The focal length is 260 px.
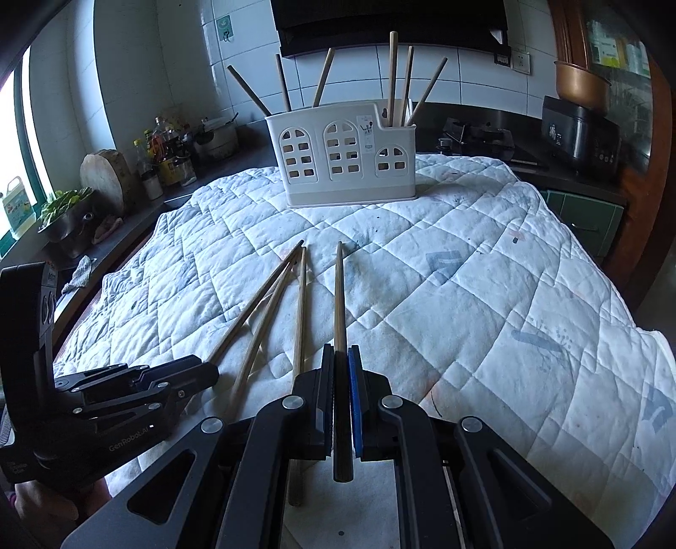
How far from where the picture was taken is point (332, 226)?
0.314m

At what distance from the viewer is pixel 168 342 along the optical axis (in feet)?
0.689

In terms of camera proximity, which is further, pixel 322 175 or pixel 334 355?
pixel 322 175

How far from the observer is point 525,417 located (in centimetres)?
11.9

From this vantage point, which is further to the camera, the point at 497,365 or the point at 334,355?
the point at 497,365

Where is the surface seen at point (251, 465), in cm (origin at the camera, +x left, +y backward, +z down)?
(2.2, -5.2, 4.5)

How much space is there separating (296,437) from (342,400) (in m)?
0.034

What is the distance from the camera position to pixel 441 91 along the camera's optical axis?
0.760 m

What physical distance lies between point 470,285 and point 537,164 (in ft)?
2.176

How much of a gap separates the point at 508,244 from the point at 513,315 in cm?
10.7

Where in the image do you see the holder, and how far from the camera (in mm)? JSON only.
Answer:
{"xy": [343, 158], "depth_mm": 309}

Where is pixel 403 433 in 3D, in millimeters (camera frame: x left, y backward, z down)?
(-19, -64, 41)

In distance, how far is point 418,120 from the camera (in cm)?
84.9

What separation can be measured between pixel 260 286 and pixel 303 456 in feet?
0.660

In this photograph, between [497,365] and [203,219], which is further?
[203,219]

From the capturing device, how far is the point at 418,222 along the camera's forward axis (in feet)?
0.971

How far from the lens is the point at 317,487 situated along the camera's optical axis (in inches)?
4.47

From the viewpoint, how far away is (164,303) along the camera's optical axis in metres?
0.255
